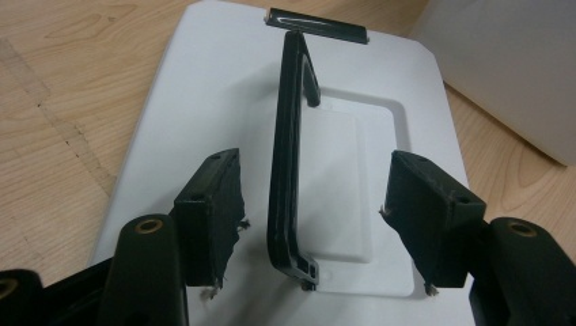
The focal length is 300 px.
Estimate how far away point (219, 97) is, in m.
0.15
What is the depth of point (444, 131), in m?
0.17
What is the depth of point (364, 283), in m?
0.13
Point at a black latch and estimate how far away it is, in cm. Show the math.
Pixel: (317, 25)
Endpoints: (267, 16), (367, 36)
Size in the image = sqrt((367 - 267)**2 + (36 - 16)**2) = 102 px
Actual size ~ 6.7 cm
Distance from the camera = focal length * actual size / size in the image = 300 * 6.7 / 102 = 19.7 cm
